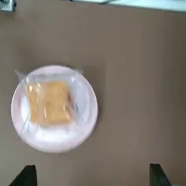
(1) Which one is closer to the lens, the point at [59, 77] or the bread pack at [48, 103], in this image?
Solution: the bread pack at [48, 103]
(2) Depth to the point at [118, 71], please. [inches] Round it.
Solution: 18 in
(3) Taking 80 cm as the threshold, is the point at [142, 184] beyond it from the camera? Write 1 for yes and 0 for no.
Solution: 0
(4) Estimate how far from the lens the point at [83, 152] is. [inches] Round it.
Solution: 17 in
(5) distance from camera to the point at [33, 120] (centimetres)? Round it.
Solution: 37 cm
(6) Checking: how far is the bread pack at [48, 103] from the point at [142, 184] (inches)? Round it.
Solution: 11 in
